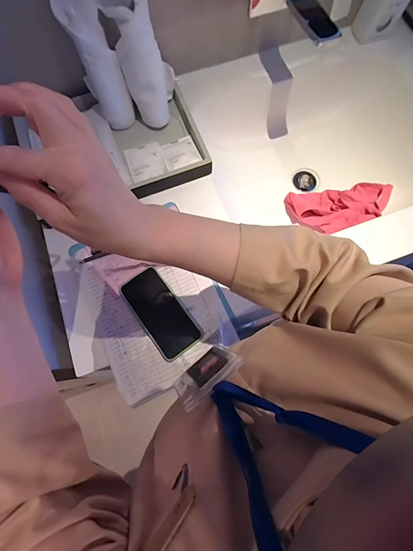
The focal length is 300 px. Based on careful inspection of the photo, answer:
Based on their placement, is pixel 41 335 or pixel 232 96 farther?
pixel 232 96

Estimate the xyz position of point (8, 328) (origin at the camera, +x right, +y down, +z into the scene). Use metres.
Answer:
(-0.159, 0.043, 0.239)

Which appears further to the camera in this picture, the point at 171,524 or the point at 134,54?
the point at 134,54

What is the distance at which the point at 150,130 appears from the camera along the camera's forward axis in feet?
2.090

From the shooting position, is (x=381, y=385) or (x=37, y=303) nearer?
(x=381, y=385)

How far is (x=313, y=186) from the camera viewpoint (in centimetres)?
78.0

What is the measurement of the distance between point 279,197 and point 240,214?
0.150 metres

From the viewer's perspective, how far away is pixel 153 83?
0.547 m

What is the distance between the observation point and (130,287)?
20.69 inches

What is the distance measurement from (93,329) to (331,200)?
592 mm

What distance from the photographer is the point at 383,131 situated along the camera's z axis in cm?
86.0

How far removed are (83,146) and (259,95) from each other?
0.642 meters

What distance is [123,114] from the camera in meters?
0.603

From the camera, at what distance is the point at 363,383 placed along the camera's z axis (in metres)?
0.210

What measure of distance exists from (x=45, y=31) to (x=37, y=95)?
515mm

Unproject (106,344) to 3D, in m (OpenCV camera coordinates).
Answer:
(-0.173, 0.119, 0.514)

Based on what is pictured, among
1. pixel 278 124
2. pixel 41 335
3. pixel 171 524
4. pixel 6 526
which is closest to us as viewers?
pixel 171 524

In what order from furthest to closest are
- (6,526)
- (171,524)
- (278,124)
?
(278,124) > (6,526) > (171,524)

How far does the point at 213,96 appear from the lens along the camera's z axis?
76.9 cm

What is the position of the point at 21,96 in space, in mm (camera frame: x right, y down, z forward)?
(-117, -113, 188)

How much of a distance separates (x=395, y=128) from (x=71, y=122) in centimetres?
90.4

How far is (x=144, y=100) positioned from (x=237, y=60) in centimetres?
27.8

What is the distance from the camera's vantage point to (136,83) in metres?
0.549
